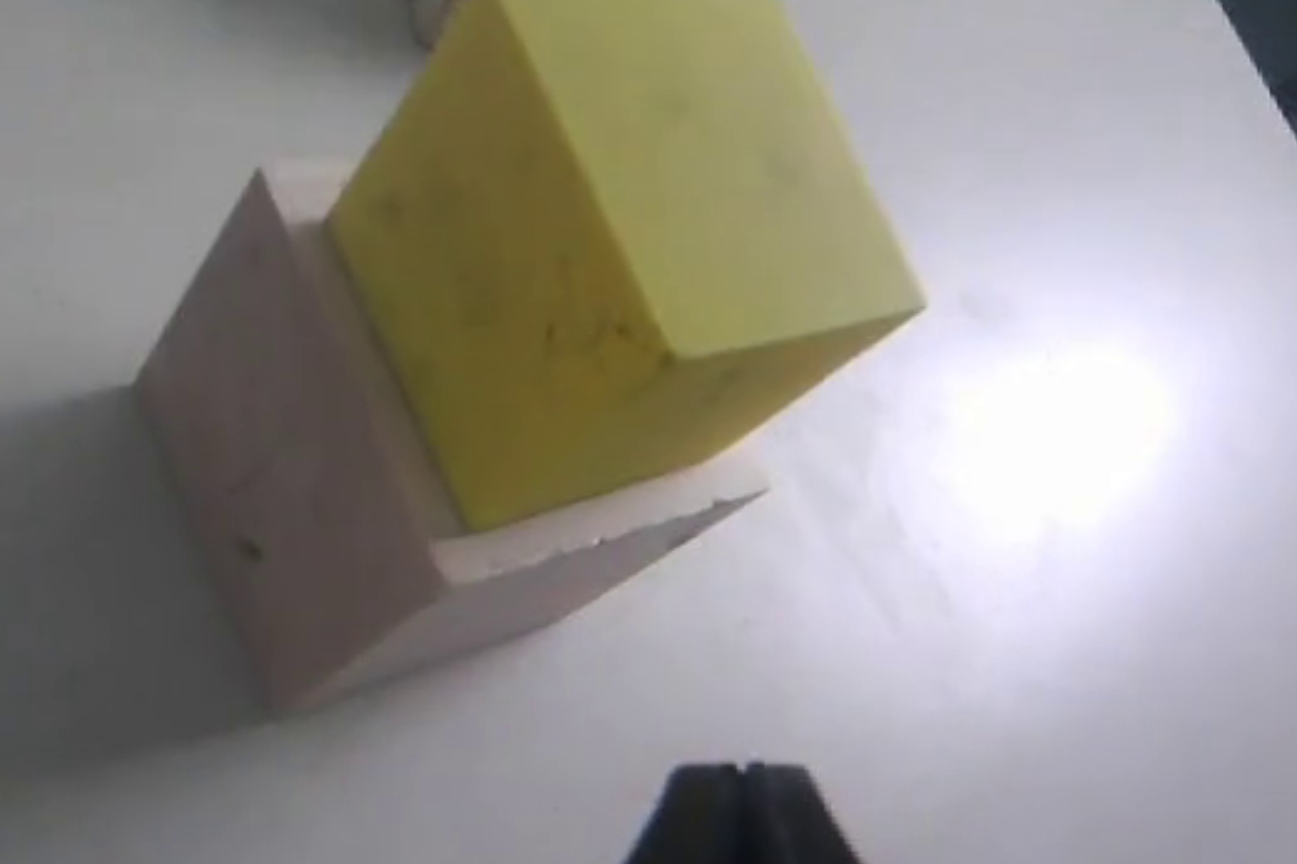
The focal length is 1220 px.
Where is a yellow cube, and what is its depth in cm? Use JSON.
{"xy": [613, 237], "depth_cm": 16.2}
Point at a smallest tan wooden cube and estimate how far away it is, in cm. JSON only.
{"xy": [354, 578], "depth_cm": 21.6}
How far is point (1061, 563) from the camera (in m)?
0.456
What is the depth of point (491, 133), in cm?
17.2
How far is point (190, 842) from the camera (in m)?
0.235
